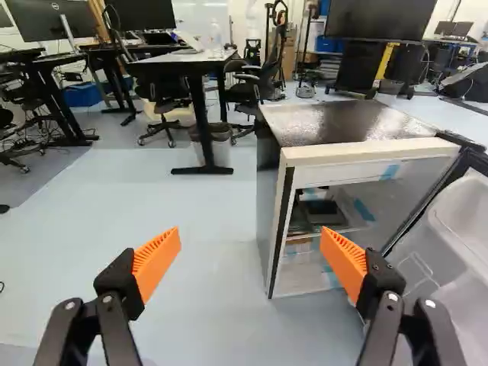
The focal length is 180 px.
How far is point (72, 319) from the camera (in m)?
0.090
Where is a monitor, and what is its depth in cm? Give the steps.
Position in the image: (371, 19)
Endpoints: (327, 20), (428, 20)
Apparent size = 428 − 327 = 101 px
Actual size ≈ 169.5 cm
Depth = focal length × actual size / apparent size = 180 × 169.5 / 101 = 302.1 cm
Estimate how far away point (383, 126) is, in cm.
49.9
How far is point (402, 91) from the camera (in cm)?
355.7
